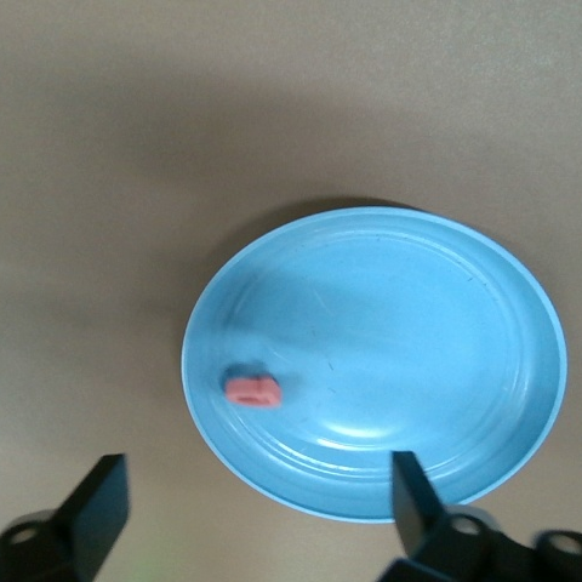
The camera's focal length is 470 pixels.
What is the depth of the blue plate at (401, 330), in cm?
24.1
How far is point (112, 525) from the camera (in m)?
0.137
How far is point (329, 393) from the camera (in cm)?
27.3
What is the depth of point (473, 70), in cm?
20.2
